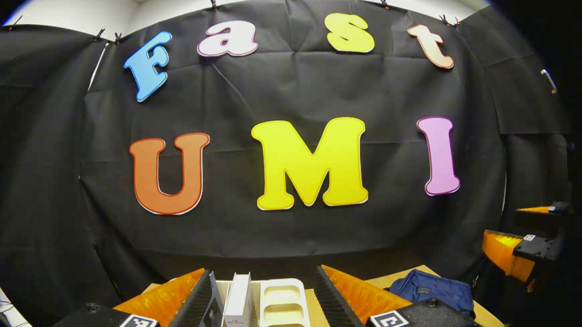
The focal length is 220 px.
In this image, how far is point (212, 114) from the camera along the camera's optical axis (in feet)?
1.867

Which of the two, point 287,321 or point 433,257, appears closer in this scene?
point 287,321

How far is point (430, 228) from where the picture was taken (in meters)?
0.637

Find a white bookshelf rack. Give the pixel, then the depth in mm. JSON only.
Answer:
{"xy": [282, 319], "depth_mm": 308}

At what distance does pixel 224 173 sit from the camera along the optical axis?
1.860 feet

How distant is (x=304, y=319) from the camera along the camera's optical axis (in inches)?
11.99

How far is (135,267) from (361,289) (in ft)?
2.682

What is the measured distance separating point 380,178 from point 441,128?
1.051ft

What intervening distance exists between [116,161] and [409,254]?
108.6 centimetres

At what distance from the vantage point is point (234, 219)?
0.567 meters

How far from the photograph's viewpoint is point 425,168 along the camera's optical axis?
0.631m

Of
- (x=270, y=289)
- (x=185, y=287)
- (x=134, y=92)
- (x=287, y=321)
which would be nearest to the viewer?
(x=185, y=287)

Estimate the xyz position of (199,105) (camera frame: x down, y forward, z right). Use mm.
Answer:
(-199, 565, -263)

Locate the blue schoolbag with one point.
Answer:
[433,290]

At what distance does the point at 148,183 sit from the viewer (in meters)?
0.528

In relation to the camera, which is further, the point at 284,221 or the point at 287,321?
the point at 284,221

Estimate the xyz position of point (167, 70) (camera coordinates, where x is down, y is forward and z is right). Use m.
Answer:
(-0.365, 0.553, -0.392)

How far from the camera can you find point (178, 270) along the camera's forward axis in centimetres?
54.6

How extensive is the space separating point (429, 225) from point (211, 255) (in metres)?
0.774
